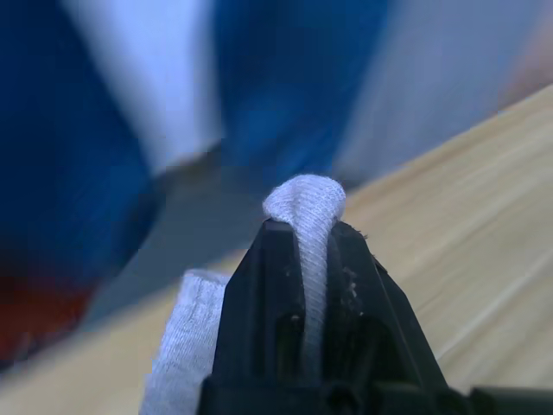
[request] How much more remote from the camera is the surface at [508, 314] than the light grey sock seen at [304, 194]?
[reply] 7.3 cm
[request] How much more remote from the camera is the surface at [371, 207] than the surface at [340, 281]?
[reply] 13.8 cm
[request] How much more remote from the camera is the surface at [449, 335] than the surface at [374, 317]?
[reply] 9.6 cm
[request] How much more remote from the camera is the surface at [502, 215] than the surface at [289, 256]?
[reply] 12.9 cm
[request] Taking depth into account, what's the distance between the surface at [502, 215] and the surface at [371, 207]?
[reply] 7.9 cm
